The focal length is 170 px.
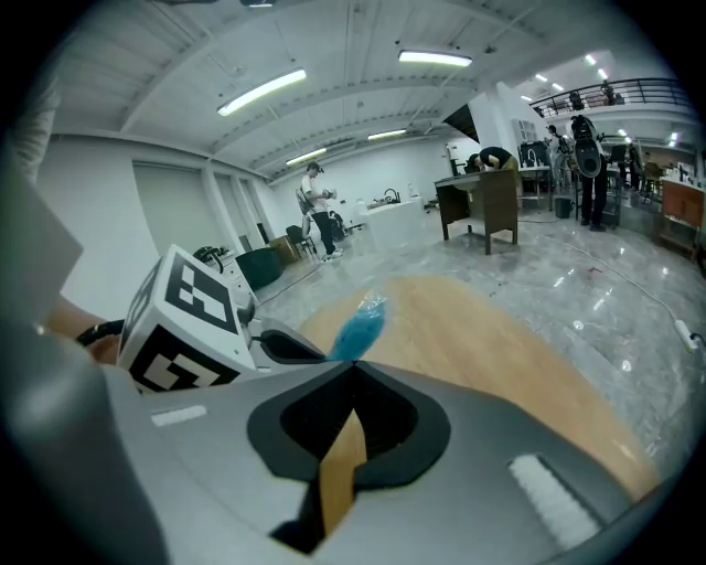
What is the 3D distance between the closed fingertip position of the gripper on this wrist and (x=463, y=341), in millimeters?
244

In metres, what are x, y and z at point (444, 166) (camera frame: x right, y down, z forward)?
(2.917, -3.800, 4.466)

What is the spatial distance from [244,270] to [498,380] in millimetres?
3141

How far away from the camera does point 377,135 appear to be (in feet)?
11.970

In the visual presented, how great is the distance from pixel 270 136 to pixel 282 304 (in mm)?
3608

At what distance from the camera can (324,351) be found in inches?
13.83

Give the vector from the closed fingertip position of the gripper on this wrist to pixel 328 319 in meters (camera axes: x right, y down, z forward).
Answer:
(-0.067, 0.051, 0.347)

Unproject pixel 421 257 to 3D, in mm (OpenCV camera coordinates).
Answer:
(732, -265, 1750)

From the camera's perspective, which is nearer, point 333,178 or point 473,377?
point 473,377

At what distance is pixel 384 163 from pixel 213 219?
4.769 meters

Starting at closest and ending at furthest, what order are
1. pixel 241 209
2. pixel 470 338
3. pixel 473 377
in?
pixel 473 377
pixel 470 338
pixel 241 209

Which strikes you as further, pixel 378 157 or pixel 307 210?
pixel 378 157

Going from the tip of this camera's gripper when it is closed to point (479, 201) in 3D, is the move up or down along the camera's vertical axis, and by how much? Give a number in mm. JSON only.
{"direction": "up", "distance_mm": 852}

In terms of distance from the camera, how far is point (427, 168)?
451.9 centimetres

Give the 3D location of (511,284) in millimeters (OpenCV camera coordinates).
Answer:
(1061, 16, 892)

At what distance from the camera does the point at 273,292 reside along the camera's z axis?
91.19 inches

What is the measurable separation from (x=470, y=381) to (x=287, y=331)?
0.829 ft

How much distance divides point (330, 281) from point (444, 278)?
161.1 cm

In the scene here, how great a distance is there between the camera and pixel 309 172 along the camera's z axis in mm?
2504

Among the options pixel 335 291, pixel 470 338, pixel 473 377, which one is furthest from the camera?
pixel 335 291

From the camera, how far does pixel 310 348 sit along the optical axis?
18.8 centimetres

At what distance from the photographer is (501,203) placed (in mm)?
1120

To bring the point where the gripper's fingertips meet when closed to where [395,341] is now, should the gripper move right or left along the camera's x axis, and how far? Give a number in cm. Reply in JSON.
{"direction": "right", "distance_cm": 8.5}

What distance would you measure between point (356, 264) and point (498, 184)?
1.785m

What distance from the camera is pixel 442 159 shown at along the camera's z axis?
4369mm

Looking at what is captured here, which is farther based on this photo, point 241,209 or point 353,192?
point 353,192

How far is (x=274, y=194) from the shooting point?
478.6cm
